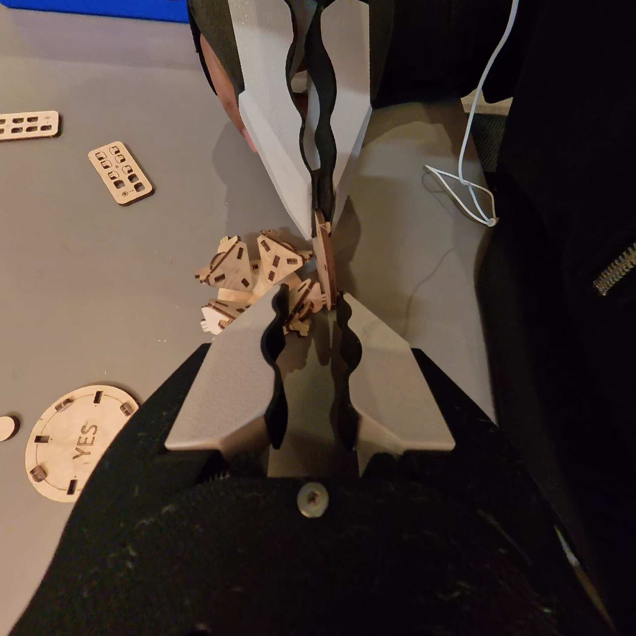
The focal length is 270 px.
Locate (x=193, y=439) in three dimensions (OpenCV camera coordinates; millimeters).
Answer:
(-30, 29, 64)

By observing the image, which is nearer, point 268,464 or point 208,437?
point 208,437

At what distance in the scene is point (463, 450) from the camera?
0.06 metres

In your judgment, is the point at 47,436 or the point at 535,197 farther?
the point at 535,197

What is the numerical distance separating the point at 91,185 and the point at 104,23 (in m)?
0.19

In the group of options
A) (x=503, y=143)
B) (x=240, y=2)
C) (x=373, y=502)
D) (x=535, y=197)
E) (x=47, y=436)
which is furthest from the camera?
(x=503, y=143)

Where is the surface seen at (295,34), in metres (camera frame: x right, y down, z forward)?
(-0.009, -0.118, 0.111)

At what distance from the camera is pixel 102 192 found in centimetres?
18.3

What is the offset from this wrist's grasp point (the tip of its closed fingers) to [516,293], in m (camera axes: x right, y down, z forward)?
(0.122, 0.000, 0.011)

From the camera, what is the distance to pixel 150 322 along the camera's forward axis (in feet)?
0.52

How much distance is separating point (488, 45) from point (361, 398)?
0.955 feet

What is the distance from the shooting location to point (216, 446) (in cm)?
6.3

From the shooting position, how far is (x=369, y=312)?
113mm

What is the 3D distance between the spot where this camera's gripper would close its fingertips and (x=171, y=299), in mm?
90

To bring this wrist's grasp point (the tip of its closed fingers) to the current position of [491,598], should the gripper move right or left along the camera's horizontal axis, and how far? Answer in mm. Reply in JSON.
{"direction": "right", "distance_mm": 26}

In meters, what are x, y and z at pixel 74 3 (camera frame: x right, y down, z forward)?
(-0.213, -0.275, 0.234)

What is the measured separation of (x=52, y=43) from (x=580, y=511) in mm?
490

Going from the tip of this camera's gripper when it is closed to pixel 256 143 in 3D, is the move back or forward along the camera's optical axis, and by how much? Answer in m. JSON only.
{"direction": "back", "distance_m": 0.032}

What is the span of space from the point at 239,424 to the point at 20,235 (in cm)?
21.1

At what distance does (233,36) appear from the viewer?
10.5cm

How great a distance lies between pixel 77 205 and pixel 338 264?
0.18 m

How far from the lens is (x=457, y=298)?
181 millimetres

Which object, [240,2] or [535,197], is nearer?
[240,2]

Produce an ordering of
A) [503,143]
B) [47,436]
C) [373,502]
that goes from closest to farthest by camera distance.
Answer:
[373,502] → [47,436] → [503,143]

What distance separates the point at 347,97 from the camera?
0.398ft

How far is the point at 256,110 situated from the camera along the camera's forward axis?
11.1 cm

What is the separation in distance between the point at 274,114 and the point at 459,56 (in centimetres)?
20.2
